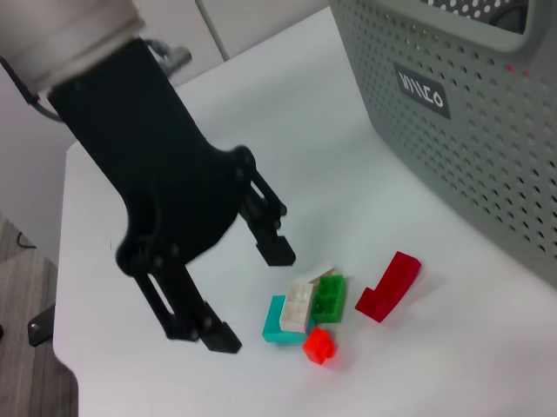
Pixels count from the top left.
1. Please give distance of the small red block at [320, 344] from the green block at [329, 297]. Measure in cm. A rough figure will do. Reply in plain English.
Somewhere around 4 cm.
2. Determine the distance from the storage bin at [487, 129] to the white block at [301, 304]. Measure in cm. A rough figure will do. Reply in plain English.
About 15 cm, straight-line.
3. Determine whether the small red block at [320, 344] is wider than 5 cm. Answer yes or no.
No
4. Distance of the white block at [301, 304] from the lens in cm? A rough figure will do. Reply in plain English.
Maybe 33 cm.
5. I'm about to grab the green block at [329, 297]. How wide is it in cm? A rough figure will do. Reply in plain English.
Roughly 2 cm.
